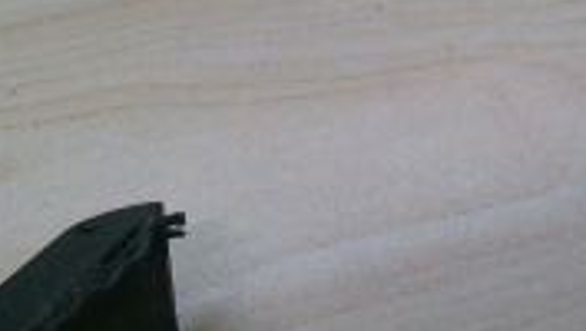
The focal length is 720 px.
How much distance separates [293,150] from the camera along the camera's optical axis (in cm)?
11.7

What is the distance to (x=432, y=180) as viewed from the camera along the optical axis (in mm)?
111

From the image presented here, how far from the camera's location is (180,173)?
0.118 m

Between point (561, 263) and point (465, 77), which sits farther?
point (465, 77)

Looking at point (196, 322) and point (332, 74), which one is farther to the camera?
point (332, 74)

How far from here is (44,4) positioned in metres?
0.141

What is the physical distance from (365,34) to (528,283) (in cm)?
5.4

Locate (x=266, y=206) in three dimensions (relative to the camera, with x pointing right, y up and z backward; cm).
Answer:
(-0.4, -0.6, -11.2)

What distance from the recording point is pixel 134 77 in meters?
0.129

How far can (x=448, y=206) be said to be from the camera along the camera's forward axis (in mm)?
108

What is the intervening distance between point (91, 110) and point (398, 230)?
56mm

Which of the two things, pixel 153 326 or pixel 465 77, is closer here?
pixel 153 326

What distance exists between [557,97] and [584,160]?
0.013 m

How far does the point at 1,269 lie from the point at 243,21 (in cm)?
5.8

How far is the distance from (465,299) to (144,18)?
78mm

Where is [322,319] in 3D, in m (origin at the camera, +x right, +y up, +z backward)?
(0.004, -0.022, -0.101)

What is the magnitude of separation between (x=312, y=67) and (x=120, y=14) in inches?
1.48

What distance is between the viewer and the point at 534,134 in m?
0.114

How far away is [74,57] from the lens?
133 mm

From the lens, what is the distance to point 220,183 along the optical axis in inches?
4.55

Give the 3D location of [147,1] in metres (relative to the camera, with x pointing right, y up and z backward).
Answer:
(-0.026, 0.030, -0.138)
